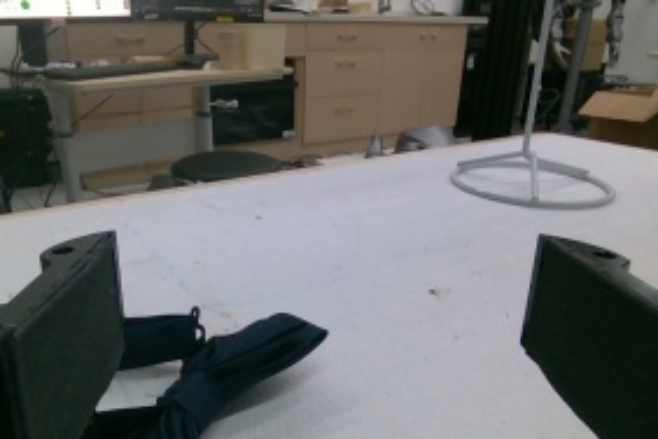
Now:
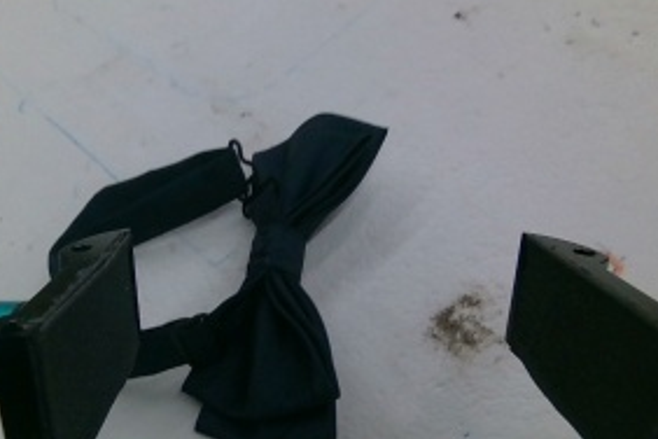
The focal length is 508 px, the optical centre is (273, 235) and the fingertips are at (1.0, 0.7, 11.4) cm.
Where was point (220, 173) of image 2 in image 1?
[174, 332]
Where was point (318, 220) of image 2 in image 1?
[240, 387]
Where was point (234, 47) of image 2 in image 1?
[240, 273]
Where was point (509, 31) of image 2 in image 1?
[473, 310]
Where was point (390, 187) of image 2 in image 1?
[324, 393]
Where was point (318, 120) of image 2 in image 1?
[274, 317]
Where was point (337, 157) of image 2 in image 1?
[270, 333]
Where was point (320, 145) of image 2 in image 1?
[263, 328]
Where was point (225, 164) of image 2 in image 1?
[181, 325]
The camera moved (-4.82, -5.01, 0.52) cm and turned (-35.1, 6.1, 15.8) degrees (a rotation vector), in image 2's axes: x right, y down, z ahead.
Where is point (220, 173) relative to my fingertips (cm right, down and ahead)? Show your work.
Match in image 1: (174, 332)
Lens distortion: small
With the camera's turn undone = (174, 332) rotated by (35.1, -6.1, -15.8) degrees = (95, 44)
Shift in y = 44 - 173 = -129 px
Pixels from centre = 44 - 235 = -191 px
Depth = (focal length * move down - pixels from centre * move ahead) / shift = (508 * (-5.01) - (-191) * 0.52) / (-129) = (-2545.08 - (-99.32)) / (-129) = -2445.76 / (-129) = 19.0 cm
Right of the camera = (x - centre x) * depth / focal length = (220 - 273) * 19.0 / 508 = -2.0 cm
Down from the camera = (y - centre y) * depth / focal length = (173 - 235) * 19.0 / 508 = -2.3 cm
Offset = (right, down, depth) - fingertips = (-2.0, -2.3, 19.0) - (1.0, 0.7, 11.4) = (-3.0, -3.0, 7.6) cm
Would the fingertips close on that exact spot? no
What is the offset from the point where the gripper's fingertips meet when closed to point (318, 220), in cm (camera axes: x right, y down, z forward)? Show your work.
Match in image 1: (240, 387)
Lens distortion: small
With the camera's turn undone = (240, 387) rotated by (35.1, -6.1, -15.8) degrees = (183, 81)
Shift in y = 81 - 220 = -139 px
Pixels from centre = 81 - 235 = -154 px
Depth = (focal length * move down - pixels from centre * move ahead) / shift = (508 * (-5.01) - (-154) * 0.52) / (-139) = (-2545.08 - (-80.08)) / (-139) = -2465 / (-139) = 17.7 cm
Right of the camera = (x - centre x) * depth / focal length = (318 - 273) * 17.7 / 508 = 1.6 cm
Down from the camera = (y - centre y) * depth / focal length = (220 - 235) * 17.7 / 508 = -0.5 cm
Offset = (right, down, depth) - fingertips = (1.6, -0.5, 17.7) - (1.0, 0.7, 11.4) = (0.6, -1.2, 6.3) cm
Would the fingertips close on that exact spot? no
